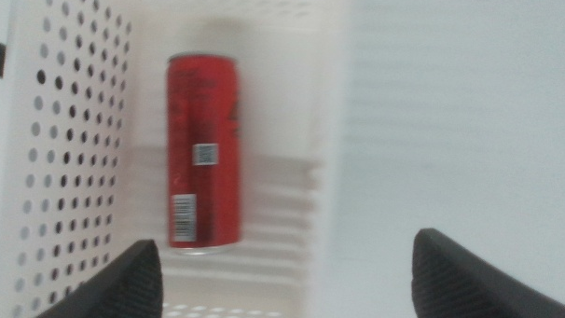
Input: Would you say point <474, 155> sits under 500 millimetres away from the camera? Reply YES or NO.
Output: YES
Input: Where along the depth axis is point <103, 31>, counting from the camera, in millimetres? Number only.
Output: 310
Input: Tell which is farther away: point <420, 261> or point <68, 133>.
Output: point <68, 133>
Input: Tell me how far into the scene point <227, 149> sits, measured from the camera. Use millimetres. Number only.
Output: 296
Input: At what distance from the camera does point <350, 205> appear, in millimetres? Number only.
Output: 359
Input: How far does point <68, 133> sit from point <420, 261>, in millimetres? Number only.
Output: 250
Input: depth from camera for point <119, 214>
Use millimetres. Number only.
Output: 344
